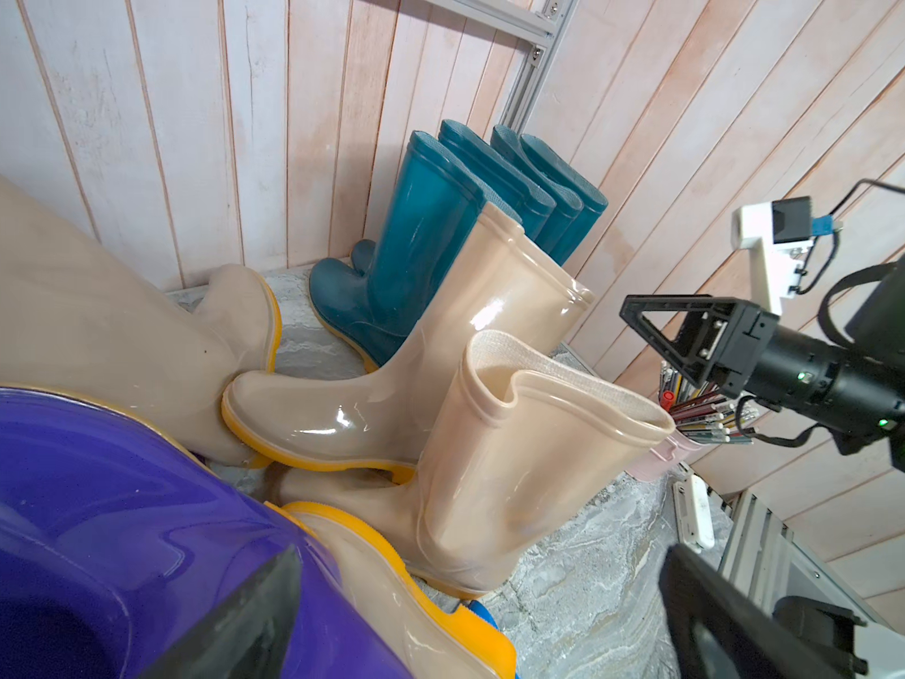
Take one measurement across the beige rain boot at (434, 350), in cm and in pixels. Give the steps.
Physical size: about 26.6 cm
Edges: (277, 460), (557, 265)
Size in pixels = sqrt((557 - 277)^2 + (460 - 265)^2) = 341 px
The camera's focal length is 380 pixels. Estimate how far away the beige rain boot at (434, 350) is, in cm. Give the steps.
Distance from the camera = focal length * physical size / size in pixels = 380 * 26.6 / 341 = 29.6 cm
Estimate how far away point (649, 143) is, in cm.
60.7
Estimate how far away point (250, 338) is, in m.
0.383
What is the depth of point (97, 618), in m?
0.171
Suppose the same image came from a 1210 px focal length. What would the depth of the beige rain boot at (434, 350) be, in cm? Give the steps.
Distance from the camera = focal length * physical size / size in pixels = 1210 * 26.6 / 341 = 94.4 cm
